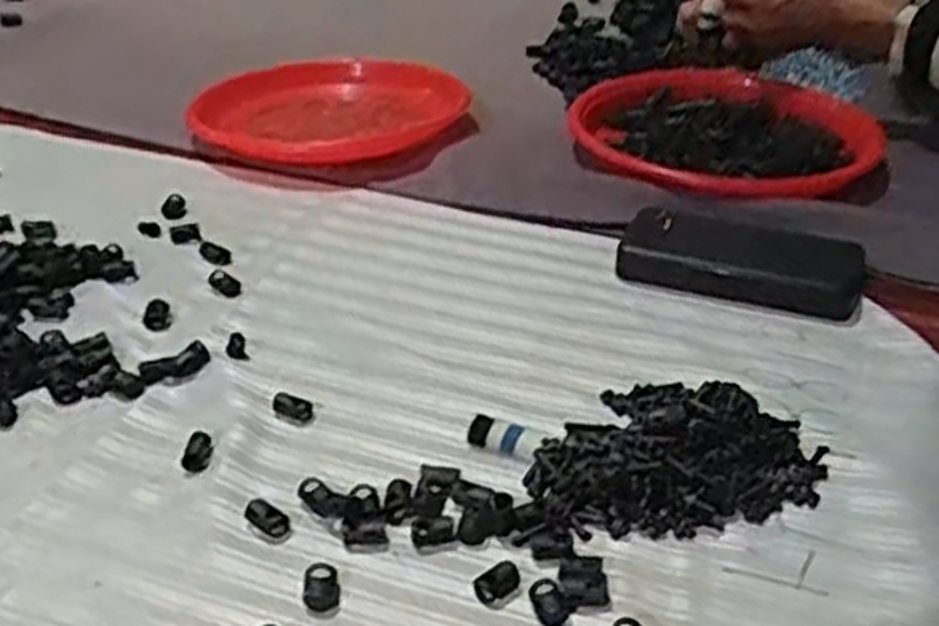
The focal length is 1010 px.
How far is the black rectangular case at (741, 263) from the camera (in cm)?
60.3
